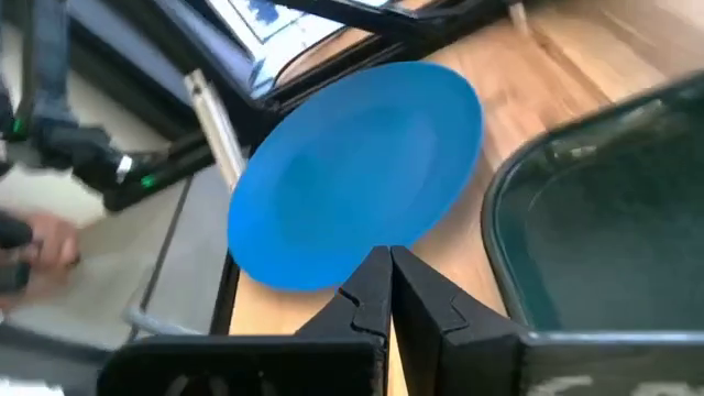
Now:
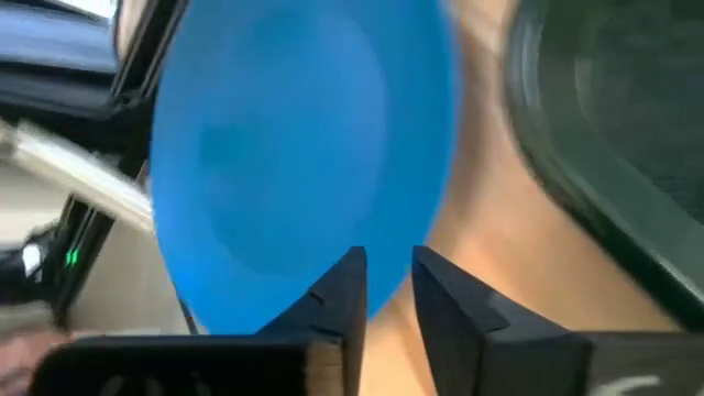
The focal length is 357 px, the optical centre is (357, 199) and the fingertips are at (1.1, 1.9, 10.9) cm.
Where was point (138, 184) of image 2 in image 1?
[242, 154]
